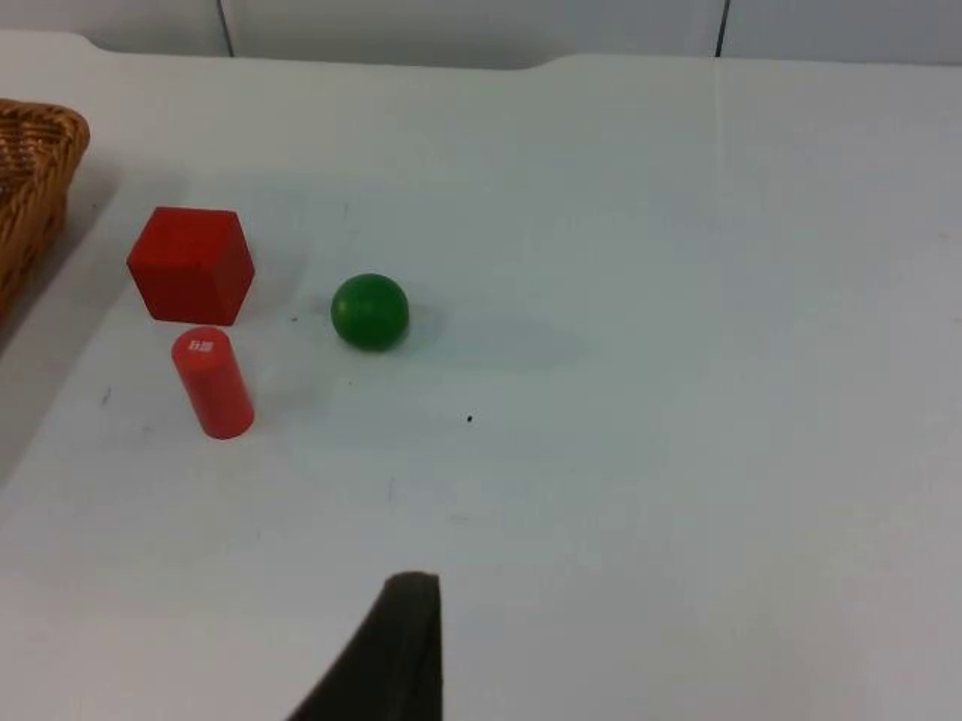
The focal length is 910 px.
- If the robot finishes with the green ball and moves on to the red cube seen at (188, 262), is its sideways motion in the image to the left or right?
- left
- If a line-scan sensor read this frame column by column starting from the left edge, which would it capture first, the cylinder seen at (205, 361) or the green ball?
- the cylinder
